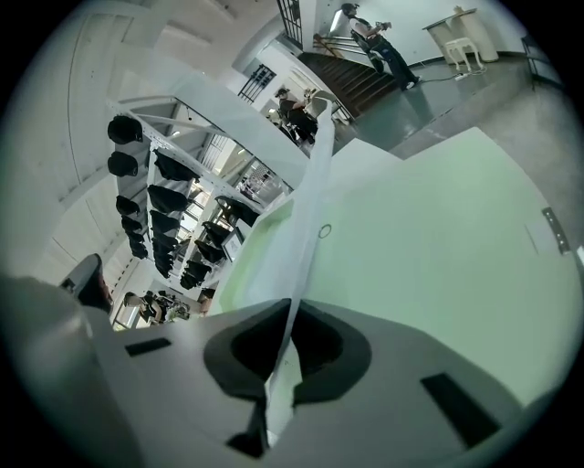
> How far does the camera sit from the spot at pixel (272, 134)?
About 809 mm from the camera.
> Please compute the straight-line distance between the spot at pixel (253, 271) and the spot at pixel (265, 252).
60 mm
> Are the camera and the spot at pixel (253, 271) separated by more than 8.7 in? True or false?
true
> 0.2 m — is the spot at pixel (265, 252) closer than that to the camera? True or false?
false
